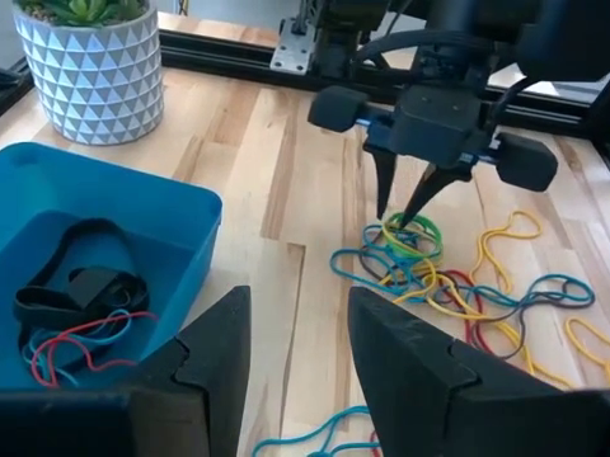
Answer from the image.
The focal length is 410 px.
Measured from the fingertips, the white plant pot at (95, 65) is 0.356 m away.
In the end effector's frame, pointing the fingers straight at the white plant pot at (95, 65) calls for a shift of 0.165 m left and 0.072 m up.
